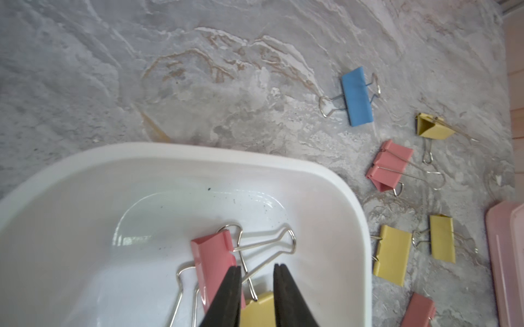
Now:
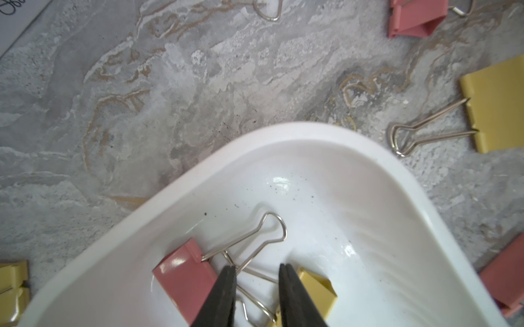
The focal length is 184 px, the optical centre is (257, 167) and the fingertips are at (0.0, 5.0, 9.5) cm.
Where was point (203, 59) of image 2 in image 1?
[277, 96]
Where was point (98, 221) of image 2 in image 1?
[112, 120]
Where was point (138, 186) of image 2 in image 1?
[172, 126]
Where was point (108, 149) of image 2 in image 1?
[172, 81]
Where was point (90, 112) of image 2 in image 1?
[182, 48]
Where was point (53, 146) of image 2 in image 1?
[129, 37]
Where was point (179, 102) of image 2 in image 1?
[246, 103]
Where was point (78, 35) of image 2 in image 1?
[216, 4]
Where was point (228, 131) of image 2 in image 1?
[261, 148]
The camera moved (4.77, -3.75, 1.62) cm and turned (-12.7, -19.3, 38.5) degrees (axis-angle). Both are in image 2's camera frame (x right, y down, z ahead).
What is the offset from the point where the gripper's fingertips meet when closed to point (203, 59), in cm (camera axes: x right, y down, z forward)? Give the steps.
Same point in image 1: (277, 96)
Lens distortion: small
With the camera's turn undone = (277, 96) rotated by (12.7, 19.3, -38.5) degrees = (271, 23)
Shift in x = 271 − 203 = 68 px
Pixels from centre = 271 − 257 = 14 px
Depth = (focal length × move right − pixels from centre × move ahead) ÷ shift = (184 × 4.77 − 14 × 1.62) ÷ 68 = (877.68 − 22.68) ÷ 68 = 855 ÷ 68 = 12.6 cm
Right of the camera ≈ -3.7 cm
Down from the camera ≈ -7.0 cm
From the fingertips = (right, down, depth) − fingertips = (-3.7, -7.0, 12.6) − (0.0, 5.0, 9.5) = (-3.7, -12.0, 3.1) cm
Between the fingers? no
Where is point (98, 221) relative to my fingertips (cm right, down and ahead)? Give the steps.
Same point in image 1: (112, 120)
Lens distortion: small
With the camera's turn undone = (112, 120) rotated by (12.7, 19.3, -38.5) degrees = (179, 159)
Shift in x = 179 − 98 = 81 px
Pixels from centre = 179 − 257 = -78 px
Depth = (focal length × move right − pixels from centre × move ahead) ÷ shift = (184 × 4.77 − (-78) × 1.62) ÷ 81 = (877.68 − (-126.36)) ÷ 81 = 1004.04 ÷ 81 = 12.4 cm
Right of the camera ≈ -10.8 cm
Down from the camera ≈ 3.4 cm
From the fingertips = (right, down, depth) − fingertips = (-10.8, 3.4, 12.4) − (0.0, 5.0, 9.5) = (-10.8, -1.6, 2.9) cm
Between the fingers? no
